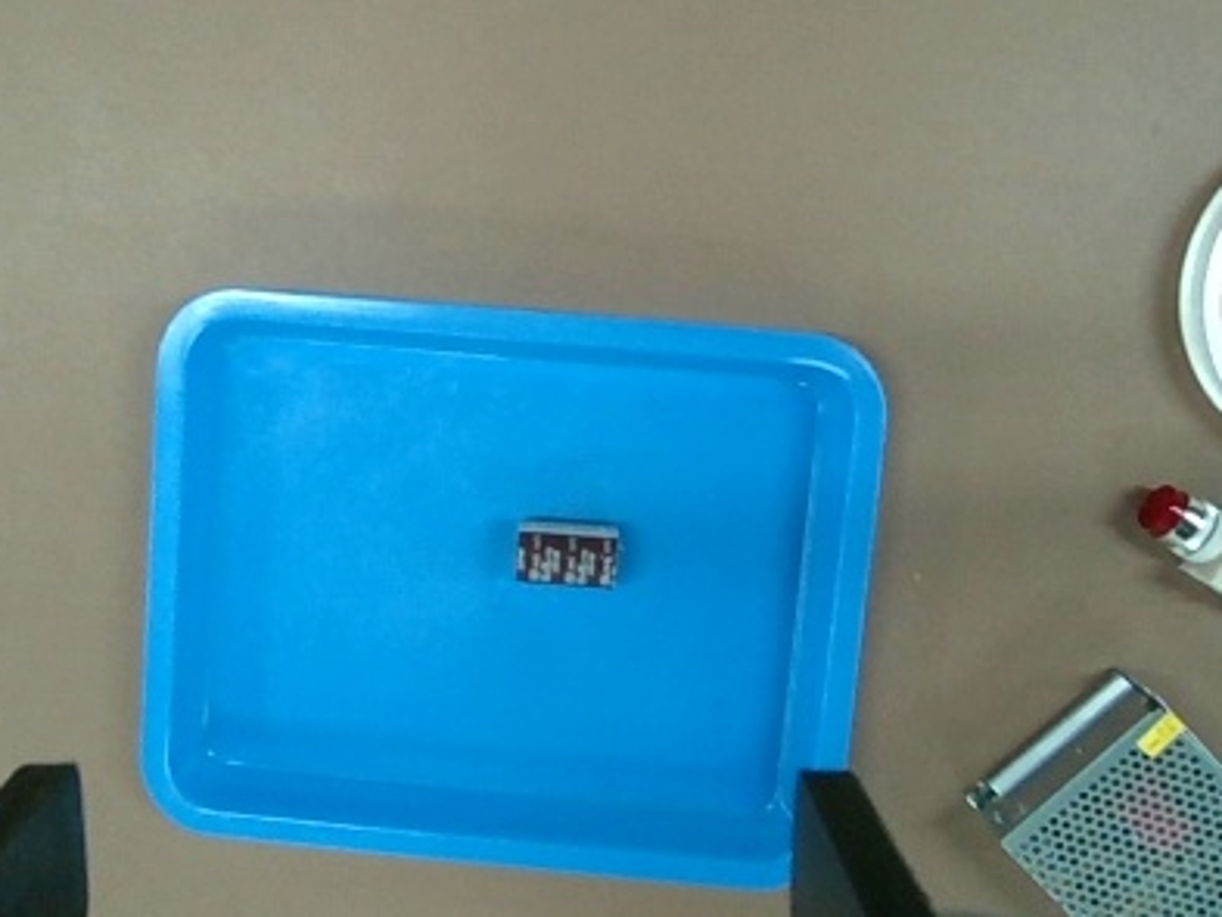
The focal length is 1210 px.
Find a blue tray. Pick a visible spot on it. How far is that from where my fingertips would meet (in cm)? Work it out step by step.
Where the fingertips would meet: pixel (437, 838), depth ~ 16.4 cm
Blue tray: pixel (362, 682), depth ~ 59.7 cm
Forward = object depth - fingertip depth = 59.7 - 16.4 = 43.3 cm
Right of the fingertips ~ -6.5 cm
Down from the fingertips ~ 8.6 cm
Distance = sqrt(forward**2 + right**2 + down**2) = sqrt(43.3**2 + (-6.5)**2 + 8.6**2) = 44.6 cm
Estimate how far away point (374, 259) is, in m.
0.576
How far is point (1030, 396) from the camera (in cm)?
57.1
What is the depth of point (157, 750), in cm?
57.6
